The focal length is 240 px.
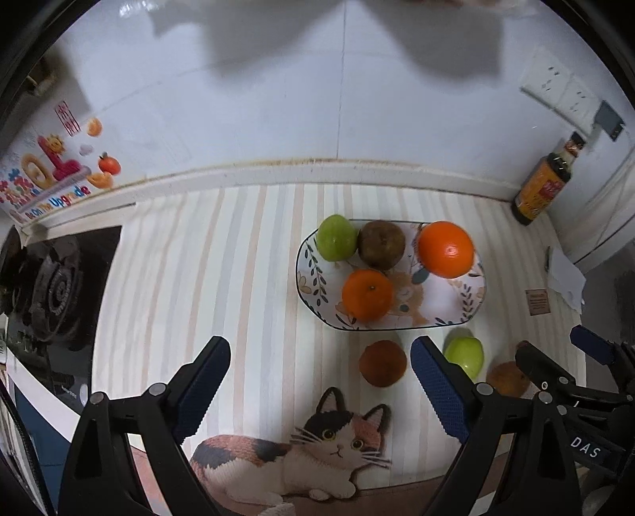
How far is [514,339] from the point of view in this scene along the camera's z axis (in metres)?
0.286

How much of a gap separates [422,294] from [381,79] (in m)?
0.292

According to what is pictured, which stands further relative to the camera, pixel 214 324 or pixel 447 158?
pixel 447 158

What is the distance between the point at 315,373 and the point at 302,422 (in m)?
0.065

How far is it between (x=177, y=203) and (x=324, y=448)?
463 mm

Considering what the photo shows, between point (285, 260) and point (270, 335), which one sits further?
point (285, 260)

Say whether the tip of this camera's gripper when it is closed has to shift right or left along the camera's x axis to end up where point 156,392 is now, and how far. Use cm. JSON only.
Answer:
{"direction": "left", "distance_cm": 5.6}

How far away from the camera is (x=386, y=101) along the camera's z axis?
260 mm

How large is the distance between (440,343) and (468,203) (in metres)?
0.276

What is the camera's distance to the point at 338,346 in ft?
0.962

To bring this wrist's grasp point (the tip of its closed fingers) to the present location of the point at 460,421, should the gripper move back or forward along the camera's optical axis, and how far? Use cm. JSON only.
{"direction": "back", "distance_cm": 7.2}

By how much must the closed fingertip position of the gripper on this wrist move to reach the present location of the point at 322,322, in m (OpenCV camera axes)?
(0.003, 0.033, 0.175)

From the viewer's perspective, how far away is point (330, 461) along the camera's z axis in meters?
0.232

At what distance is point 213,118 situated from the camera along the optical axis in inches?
10.93

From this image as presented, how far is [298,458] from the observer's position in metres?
0.233

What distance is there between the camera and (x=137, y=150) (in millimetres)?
296

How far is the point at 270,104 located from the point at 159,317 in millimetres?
344

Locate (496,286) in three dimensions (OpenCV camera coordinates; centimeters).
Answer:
(29.1, 2.7, 32.4)

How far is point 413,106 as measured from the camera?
0.263 m

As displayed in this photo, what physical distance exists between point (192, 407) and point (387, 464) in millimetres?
286

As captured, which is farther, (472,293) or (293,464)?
(472,293)

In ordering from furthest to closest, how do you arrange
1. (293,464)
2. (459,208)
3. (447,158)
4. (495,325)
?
(459,208), (447,158), (495,325), (293,464)

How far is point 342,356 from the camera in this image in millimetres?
288

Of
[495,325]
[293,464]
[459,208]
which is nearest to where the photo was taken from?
[293,464]

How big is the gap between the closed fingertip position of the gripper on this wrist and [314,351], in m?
0.174

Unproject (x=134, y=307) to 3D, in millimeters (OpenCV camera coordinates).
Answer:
(-301, 62, 308)

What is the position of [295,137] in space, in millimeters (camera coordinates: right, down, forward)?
(-36, -198, 325)
